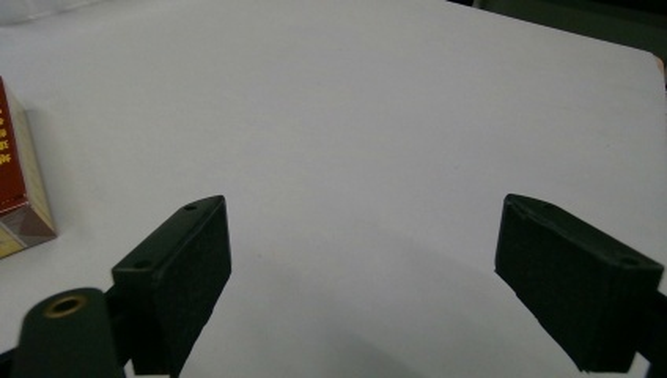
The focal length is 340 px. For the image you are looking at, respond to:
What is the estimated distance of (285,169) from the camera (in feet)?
0.632

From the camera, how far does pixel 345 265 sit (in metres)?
0.154

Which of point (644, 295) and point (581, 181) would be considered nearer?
point (644, 295)

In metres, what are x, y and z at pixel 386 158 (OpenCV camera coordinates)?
(0.032, -0.019, 0.203)

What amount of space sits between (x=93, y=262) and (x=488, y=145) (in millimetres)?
222

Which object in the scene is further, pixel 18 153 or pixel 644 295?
pixel 18 153

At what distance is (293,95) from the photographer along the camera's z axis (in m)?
0.242

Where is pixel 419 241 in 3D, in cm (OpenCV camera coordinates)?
(4.2, 2.5, 16.4)

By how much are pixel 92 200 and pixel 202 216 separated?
0.413 feet

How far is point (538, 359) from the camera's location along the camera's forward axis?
0.431ft

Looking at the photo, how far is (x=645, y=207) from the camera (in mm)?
186

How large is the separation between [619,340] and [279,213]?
5.32 inches

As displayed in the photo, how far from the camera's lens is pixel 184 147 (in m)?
0.200

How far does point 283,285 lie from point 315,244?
25 mm

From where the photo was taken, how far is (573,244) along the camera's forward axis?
0.228ft

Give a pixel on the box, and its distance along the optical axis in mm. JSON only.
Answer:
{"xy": [19, 181], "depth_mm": 142}

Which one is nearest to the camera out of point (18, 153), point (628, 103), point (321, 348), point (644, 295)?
point (644, 295)

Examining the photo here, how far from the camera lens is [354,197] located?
181 millimetres
